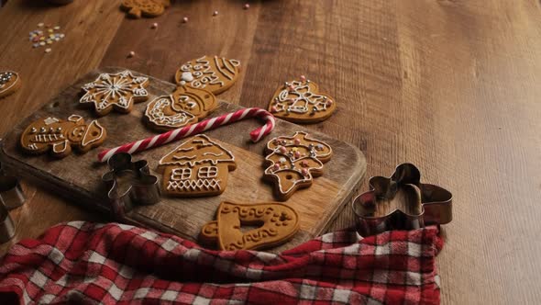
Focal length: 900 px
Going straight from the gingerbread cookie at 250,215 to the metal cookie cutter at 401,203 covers 10.9 cm.
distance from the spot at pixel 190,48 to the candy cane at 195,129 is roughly 14.6 cm
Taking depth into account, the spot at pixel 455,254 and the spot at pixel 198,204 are 18.3 cm apart.
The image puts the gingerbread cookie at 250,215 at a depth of 62.8 cm.
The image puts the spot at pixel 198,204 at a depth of 64.7 cm.
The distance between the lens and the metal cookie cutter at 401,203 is 64.5 cm.
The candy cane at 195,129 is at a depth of 70.2 cm.
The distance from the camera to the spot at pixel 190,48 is 82.5 cm.
